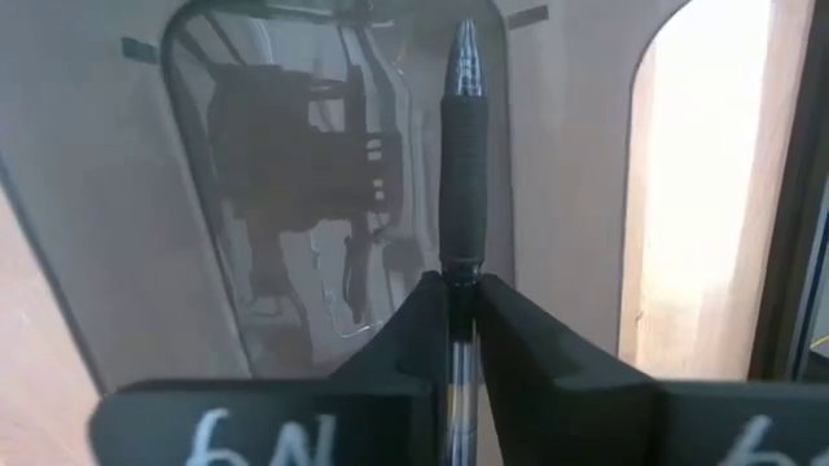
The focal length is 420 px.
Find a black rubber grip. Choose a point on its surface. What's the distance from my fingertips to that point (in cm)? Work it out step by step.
Where the fingertips would meet: pixel (457, 303), depth ≈ 10.9 cm
Black rubber grip: pixel (464, 114), depth ≈ 10.0 cm
Ahead = object depth − fingertip depth = 10.0 − 10.9 = -0.9 cm
Right of the fingertips ≈ 0.1 cm
Down from the fingertips ≈ -4.6 cm
Distance = √(ahead² + right² + down²) = √((-0.9)² + 0.1² + (-4.6)²) = 4.7 cm
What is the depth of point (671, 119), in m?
0.205
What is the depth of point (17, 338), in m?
0.141
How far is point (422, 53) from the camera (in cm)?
15.3
